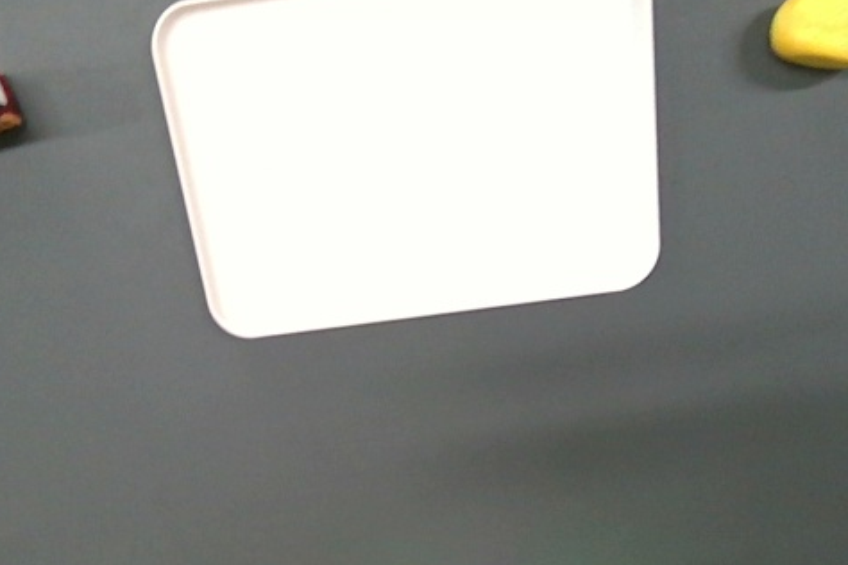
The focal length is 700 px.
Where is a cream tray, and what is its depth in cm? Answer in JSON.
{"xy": [410, 133], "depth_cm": 55.3}
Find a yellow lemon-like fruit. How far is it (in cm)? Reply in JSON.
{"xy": [831, 27], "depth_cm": 49.4}
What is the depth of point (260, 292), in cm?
58.8
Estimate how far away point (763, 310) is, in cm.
58.4
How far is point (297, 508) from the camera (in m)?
0.641
